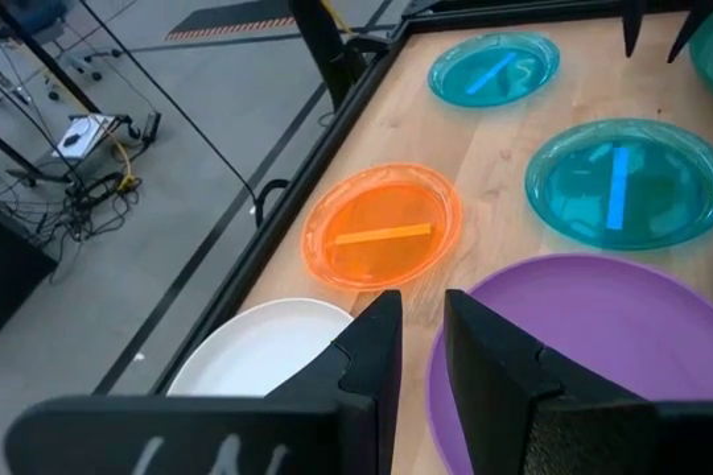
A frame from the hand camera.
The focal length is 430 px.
Consider the purple plate near (618, 331). Is the white plate near (255, 348) to its right or its left in the image? Answer: left
Quick check: if the gripper pushes 27cm straight ahead, do the fingertips go beyond the white plate near (255, 348)? Write 1 for yes and 0 for no. Answer: 1
